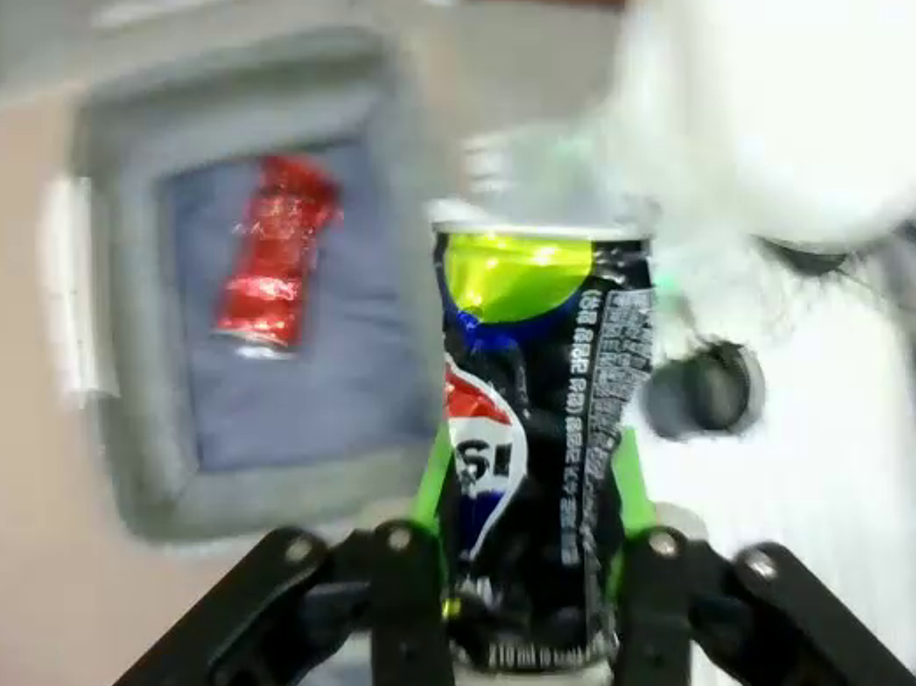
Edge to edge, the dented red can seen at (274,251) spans 0.048 m.
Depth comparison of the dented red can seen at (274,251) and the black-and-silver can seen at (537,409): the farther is the dented red can.
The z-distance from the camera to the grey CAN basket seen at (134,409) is 0.352 m.
